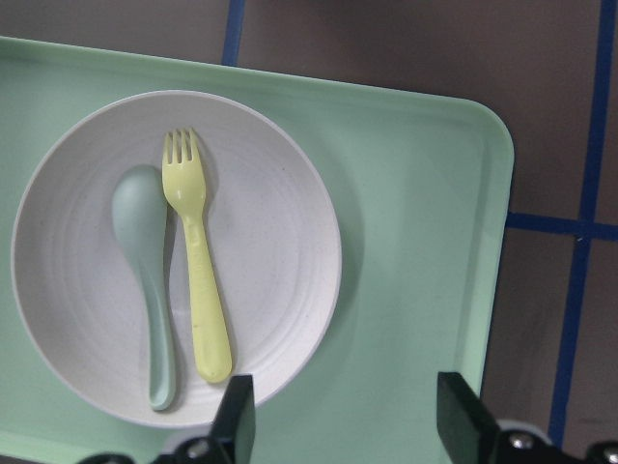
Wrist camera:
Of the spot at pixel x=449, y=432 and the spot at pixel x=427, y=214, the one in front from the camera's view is the spot at pixel x=449, y=432.
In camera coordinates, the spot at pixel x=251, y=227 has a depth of 265 mm.
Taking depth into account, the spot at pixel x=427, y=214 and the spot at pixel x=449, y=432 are 146 mm apart.
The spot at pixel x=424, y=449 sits 266 mm from the camera.
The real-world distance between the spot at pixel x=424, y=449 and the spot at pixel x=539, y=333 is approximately 97 mm.
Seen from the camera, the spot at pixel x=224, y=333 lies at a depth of 261 mm.
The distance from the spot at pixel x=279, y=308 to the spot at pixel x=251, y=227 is 51 mm.
